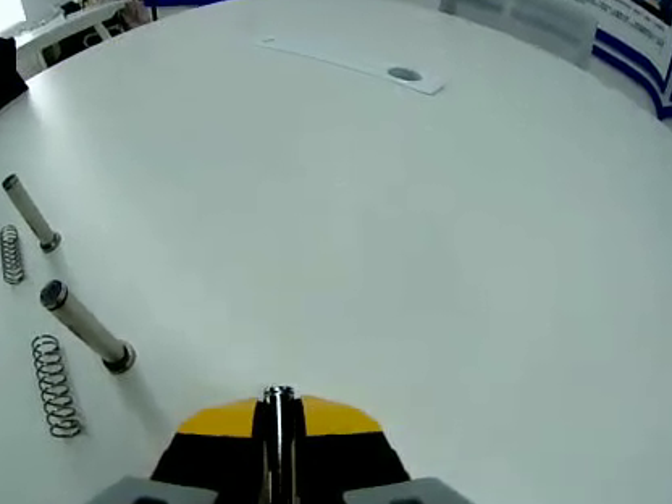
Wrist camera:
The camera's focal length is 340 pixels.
Determine whether the spot at pixel (x=162, y=197) is positioned farther from the camera than the spot at pixel (x=157, y=4). (Y/N) -> N
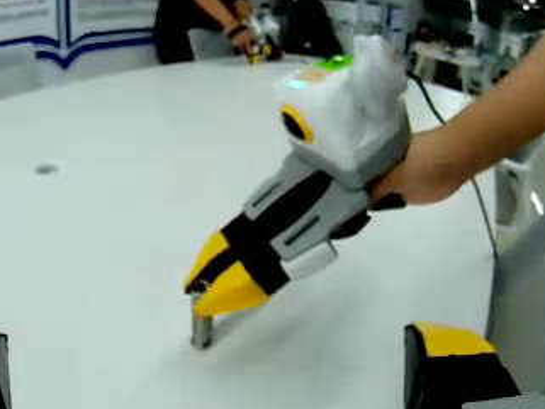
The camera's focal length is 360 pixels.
Determine whether the spot at pixel (x=129, y=34) is positioned farther from the camera than the spot at pixel (x=454, y=173). (Y/N) -> Y
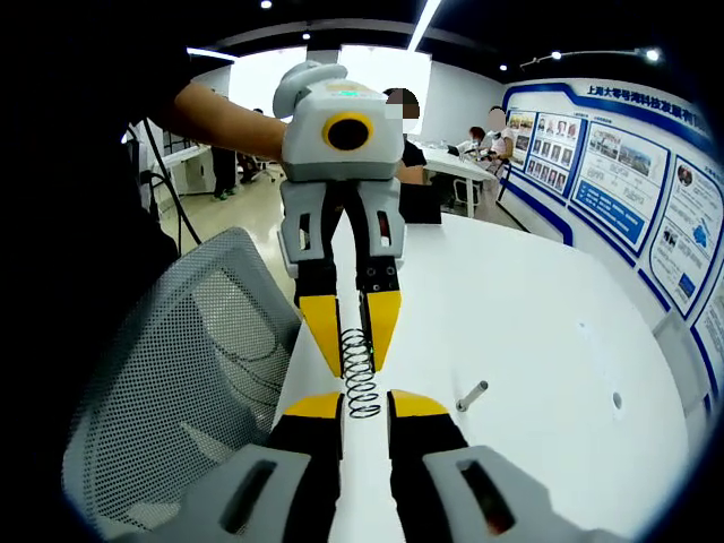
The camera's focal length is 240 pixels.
Determine whether the spot at pixel (x=517, y=455) is positioned farther from the camera than the spot at pixel (x=541, y=192). (Y/N) -> N
